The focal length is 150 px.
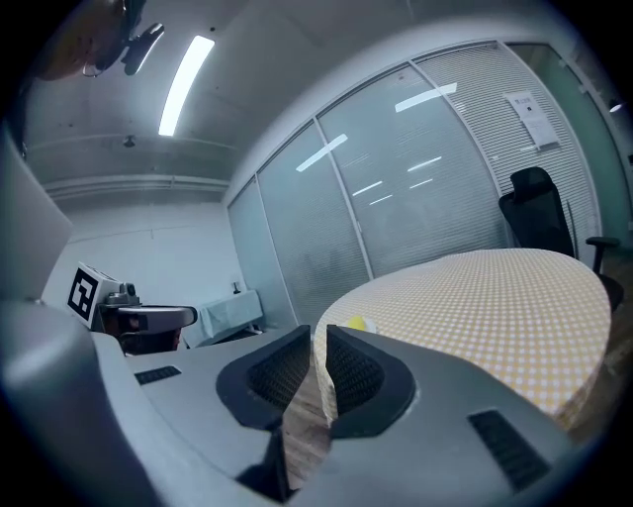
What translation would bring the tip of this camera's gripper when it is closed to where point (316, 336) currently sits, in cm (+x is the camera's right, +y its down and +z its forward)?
(0.0, 21.8, 33.9)

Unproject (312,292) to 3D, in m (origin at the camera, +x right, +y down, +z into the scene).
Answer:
(-0.065, 0.437, 1.576)

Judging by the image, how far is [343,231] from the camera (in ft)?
4.164

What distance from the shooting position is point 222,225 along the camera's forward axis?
95.62 inches

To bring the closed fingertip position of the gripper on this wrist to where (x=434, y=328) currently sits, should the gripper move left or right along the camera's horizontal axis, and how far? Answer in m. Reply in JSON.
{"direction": "right", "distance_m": 0.282}

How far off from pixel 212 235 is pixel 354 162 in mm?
2489

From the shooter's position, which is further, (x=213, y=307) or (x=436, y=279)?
(x=213, y=307)

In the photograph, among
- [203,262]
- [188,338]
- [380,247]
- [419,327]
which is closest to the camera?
[419,327]

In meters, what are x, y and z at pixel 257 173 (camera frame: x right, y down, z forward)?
(-0.821, -1.062, 1.822)

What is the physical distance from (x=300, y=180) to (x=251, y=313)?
197.7cm

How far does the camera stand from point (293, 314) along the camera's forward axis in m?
1.812

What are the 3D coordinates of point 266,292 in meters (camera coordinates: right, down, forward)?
(-0.754, 0.595, 2.087)

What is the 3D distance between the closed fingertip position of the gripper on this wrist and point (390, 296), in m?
0.570

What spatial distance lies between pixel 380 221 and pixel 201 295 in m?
2.694

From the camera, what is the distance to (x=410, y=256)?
99.3cm

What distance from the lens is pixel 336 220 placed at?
129.1cm

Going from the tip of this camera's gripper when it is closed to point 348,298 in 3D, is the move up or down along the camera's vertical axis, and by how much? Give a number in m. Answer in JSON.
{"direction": "down", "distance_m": 0.181}

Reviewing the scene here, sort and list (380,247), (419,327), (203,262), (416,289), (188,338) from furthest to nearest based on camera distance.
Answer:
(203,262), (188,338), (380,247), (416,289), (419,327)

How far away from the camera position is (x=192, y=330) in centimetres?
138.7

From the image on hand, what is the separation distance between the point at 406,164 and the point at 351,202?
0.508 m

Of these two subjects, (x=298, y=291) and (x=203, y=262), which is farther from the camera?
(x=203, y=262)

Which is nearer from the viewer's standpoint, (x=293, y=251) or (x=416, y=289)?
(x=416, y=289)

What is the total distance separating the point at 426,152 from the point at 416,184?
254 millimetres

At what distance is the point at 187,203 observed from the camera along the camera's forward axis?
6.763 feet

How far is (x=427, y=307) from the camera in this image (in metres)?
0.375

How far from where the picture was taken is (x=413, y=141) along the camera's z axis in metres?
0.823

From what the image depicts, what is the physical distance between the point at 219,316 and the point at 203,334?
0.311 metres
